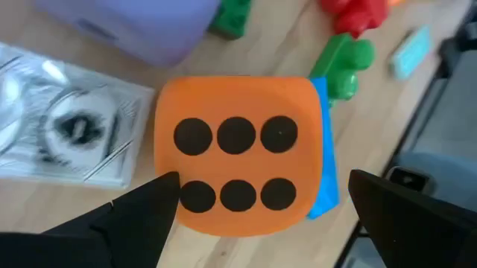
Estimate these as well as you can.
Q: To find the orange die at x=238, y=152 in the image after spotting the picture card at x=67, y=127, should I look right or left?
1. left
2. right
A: 2
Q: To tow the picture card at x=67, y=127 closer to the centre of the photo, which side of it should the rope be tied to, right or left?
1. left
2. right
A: 2
